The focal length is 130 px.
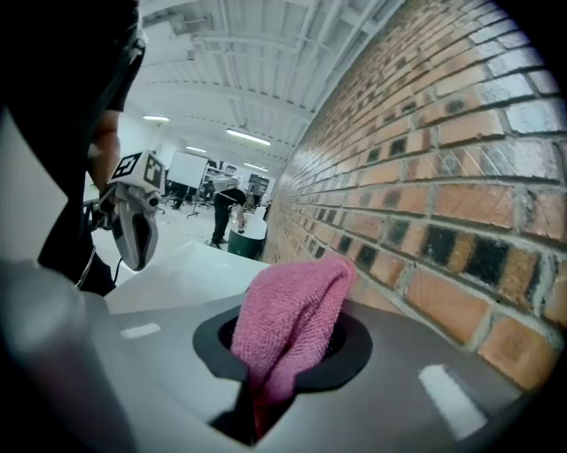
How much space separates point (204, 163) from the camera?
3.155m

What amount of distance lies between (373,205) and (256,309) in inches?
11.52

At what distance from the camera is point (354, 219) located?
30.3 centimetres

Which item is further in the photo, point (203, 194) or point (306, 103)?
point (203, 194)

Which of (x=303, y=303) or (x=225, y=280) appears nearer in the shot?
(x=303, y=303)

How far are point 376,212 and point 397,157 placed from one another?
0.127 metres

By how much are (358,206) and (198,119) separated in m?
4.488

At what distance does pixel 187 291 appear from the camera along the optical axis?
33.0 cm

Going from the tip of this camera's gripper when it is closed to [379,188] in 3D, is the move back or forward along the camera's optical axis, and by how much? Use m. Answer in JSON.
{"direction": "forward", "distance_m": 0.141}

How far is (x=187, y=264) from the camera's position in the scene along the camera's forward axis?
17.24 inches

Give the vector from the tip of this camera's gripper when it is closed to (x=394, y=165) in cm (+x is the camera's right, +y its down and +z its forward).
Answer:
(22.8, -17.4, 10.8)

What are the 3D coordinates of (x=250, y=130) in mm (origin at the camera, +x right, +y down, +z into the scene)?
(-937, -2508, 3095)

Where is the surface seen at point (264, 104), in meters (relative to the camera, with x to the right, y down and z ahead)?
(-0.370, -2.110, 1.889)

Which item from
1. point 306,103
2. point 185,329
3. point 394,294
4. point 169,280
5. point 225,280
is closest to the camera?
point 185,329

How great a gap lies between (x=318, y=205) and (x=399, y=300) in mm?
449

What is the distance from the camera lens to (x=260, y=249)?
222.2cm

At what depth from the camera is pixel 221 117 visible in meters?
2.634

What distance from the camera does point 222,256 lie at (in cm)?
58.6

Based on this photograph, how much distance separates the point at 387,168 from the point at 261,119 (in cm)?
332.4

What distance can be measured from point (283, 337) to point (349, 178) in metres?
0.426

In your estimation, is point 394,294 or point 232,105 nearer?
point 394,294

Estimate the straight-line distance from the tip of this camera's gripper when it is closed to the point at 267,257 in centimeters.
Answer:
140.4

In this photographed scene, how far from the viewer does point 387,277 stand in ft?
0.572

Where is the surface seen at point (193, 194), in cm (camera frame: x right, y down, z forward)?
(-287.6, -94.7, 367.9)

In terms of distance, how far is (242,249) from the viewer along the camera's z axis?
6.571 ft

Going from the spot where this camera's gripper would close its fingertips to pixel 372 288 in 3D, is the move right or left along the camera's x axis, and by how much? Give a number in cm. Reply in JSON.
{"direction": "right", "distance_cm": 15.6}

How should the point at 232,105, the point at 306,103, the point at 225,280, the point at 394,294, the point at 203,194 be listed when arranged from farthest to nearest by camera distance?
the point at 203,194
the point at 232,105
the point at 306,103
the point at 225,280
the point at 394,294
